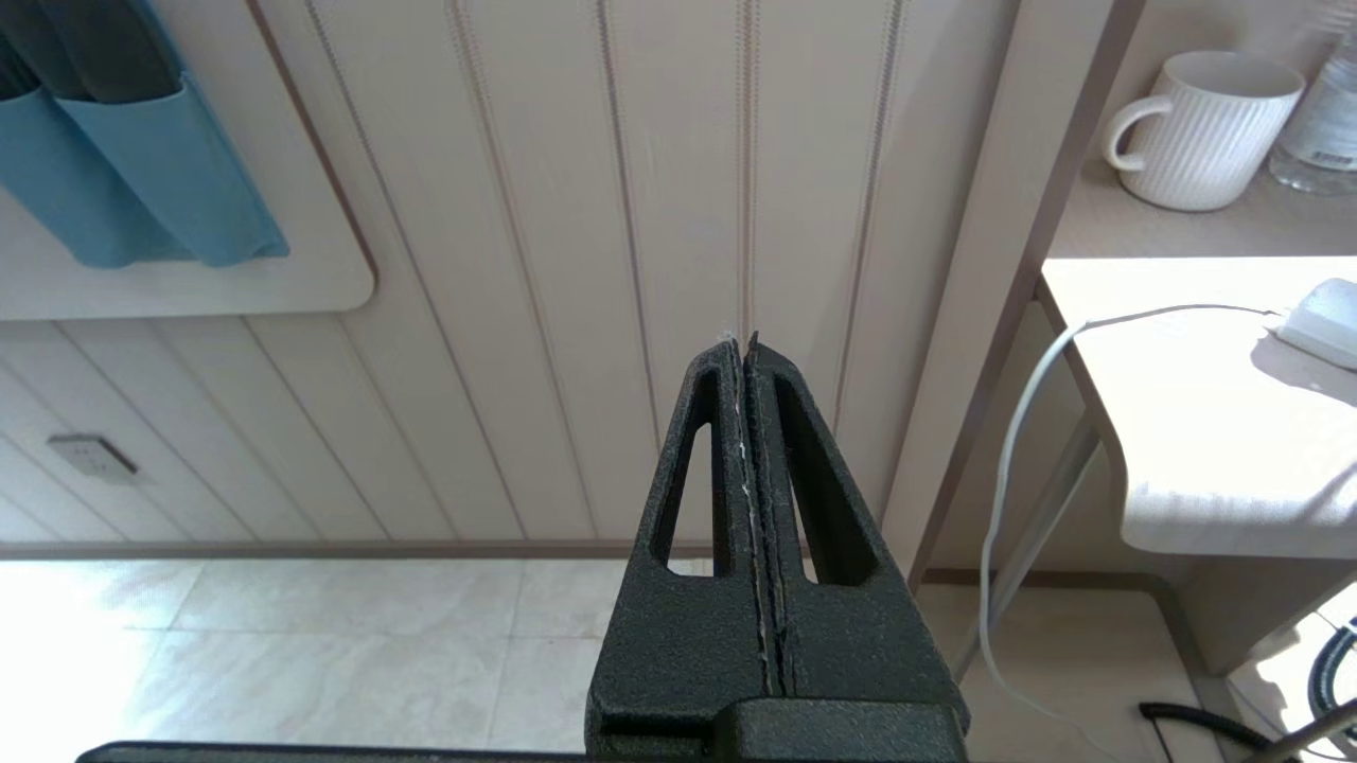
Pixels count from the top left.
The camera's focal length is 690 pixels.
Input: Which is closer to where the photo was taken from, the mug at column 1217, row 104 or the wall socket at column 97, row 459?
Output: The mug, I think.
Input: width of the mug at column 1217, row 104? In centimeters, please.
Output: 9.4cm, roughly.
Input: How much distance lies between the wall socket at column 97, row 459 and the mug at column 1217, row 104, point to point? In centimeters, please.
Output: Somewhere around 136.2cm.
